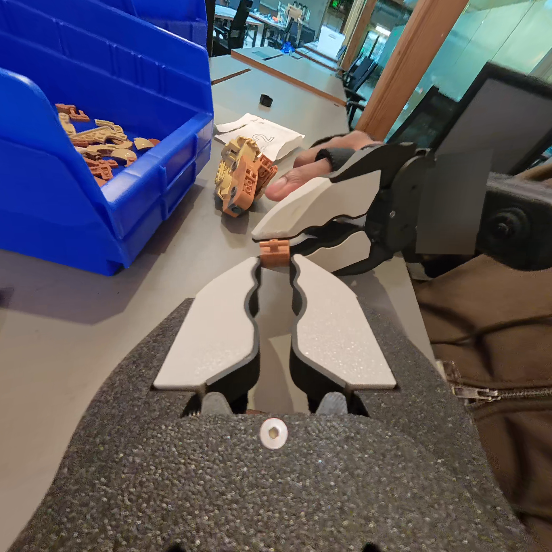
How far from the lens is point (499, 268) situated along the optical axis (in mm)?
269

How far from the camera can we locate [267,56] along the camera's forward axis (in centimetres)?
165.0

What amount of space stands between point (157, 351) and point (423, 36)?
1770 mm

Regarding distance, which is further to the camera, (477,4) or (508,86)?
(477,4)

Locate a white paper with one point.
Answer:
(277,140)

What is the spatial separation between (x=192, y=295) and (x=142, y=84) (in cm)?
23.4

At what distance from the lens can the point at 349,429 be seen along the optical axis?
0.05 meters

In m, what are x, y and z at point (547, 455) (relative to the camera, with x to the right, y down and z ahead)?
(0.203, 0.134, 0.173)

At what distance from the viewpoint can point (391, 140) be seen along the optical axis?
4.737 feet

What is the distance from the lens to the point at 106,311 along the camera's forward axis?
16.6cm

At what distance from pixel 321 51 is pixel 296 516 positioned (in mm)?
6219

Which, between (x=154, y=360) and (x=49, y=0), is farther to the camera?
(x=49, y=0)

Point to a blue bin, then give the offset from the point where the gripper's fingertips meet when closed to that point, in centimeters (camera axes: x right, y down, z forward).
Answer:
(149, 185), offset (-8.7, -5.3, 1.7)

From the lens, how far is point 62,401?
12.9 centimetres

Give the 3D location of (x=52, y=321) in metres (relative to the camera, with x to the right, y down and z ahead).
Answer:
(-0.147, 0.030, 0.152)

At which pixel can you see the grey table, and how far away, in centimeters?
(89, 313), 16.2 centimeters

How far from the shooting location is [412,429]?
0.05m

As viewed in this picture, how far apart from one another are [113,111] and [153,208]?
18.3 centimetres

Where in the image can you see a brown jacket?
(492, 358)

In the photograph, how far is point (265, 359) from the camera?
18.0cm

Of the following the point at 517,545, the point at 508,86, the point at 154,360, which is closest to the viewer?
the point at 517,545
